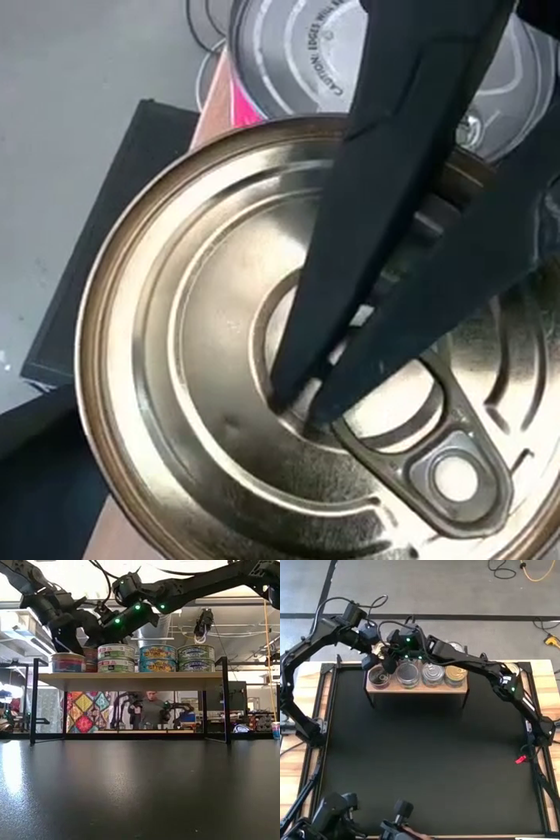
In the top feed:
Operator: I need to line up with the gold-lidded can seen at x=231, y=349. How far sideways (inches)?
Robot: 0.7in left or so.
